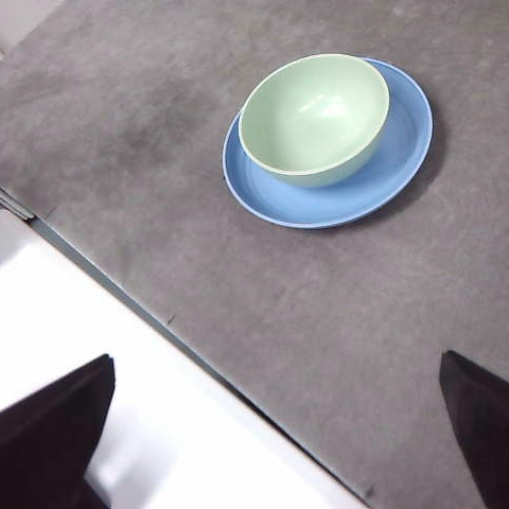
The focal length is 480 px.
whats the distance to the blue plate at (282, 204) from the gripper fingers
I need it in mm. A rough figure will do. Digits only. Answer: 336
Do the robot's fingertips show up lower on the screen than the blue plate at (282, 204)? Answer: yes
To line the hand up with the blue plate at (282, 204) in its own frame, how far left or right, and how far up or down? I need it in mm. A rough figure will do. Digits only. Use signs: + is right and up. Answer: 4, -48
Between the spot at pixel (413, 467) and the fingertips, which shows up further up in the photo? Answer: the fingertips
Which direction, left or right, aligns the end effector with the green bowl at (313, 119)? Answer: right
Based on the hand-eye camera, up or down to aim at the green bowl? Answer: up
